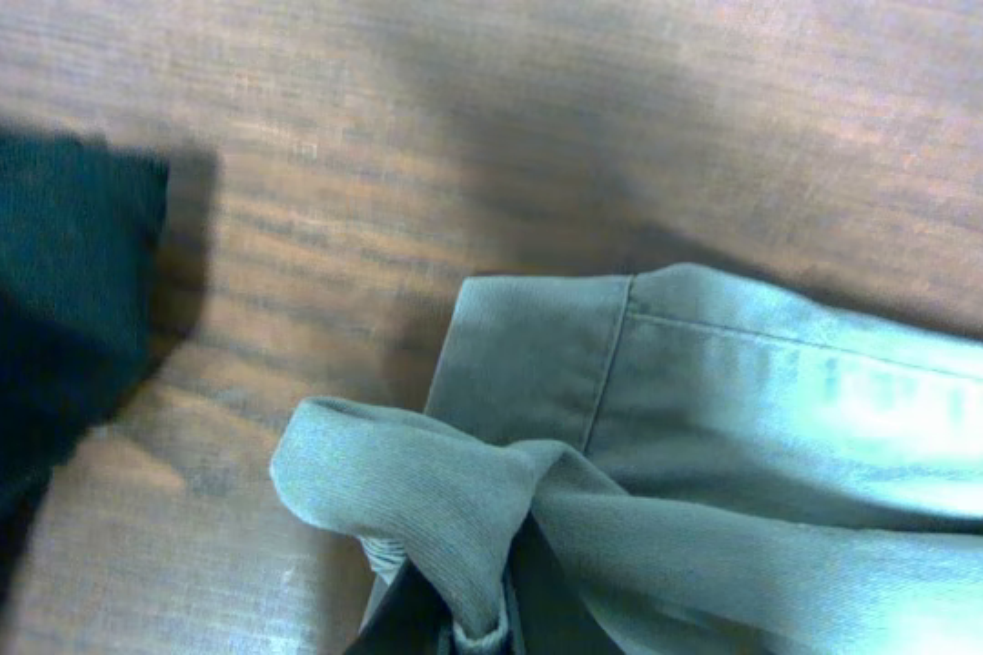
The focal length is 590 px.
How far forward of the tool tip is the black garment at (22, 217), along the tool axis? A rough figure will do. 4 cm
How far must I translate sideways so my jaws align with the black garment at (22, 217)? A rough figure will do. left 8 cm
Which direction along the image's vertical axis must the gripper shift to point at the black garment at (22, 217)? up
